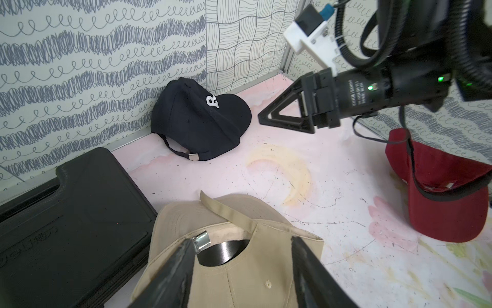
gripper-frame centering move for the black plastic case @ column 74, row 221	left by 22 centimeters / down by 9 centimeters
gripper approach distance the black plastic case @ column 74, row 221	10 centimeters
